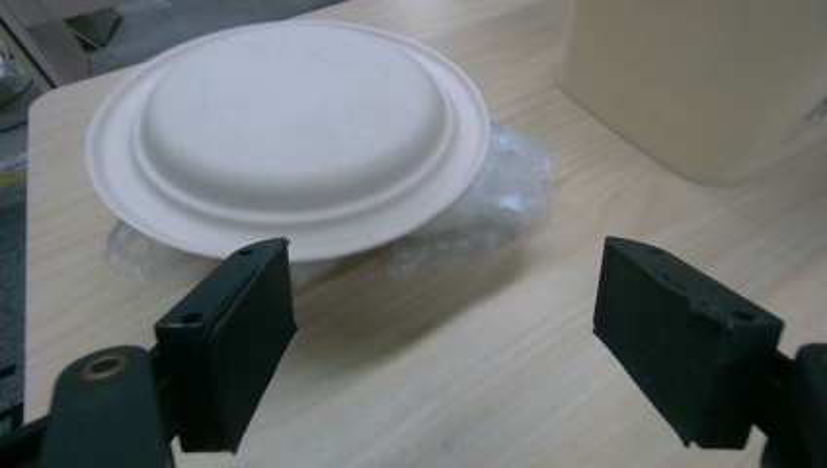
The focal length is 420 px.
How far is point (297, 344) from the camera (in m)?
0.191
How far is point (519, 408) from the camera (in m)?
0.170
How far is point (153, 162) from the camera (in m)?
0.164
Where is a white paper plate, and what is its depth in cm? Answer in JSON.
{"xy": [297, 131], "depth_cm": 16.8}
